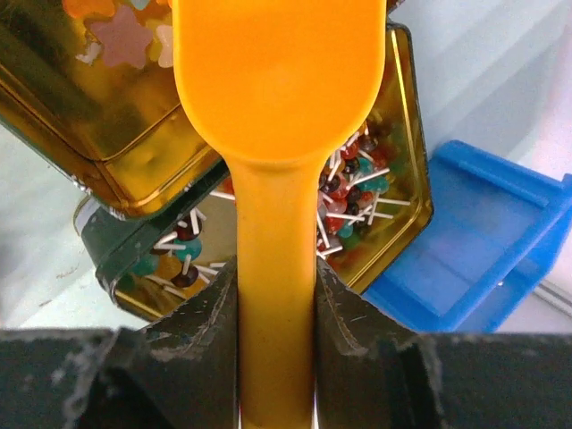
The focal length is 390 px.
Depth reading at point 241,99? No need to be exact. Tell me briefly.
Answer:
It's about 10 cm away.
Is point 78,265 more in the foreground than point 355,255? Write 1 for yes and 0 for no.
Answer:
1
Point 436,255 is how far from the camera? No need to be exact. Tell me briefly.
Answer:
Maybe 29 cm.
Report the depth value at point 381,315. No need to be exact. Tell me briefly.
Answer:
Point 381,315 sits about 9 cm away.
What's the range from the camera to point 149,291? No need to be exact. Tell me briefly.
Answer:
Somewhere near 20 cm.
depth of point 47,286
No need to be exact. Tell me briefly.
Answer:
Approximately 19 cm.
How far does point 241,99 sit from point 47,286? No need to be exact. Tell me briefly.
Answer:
15 cm
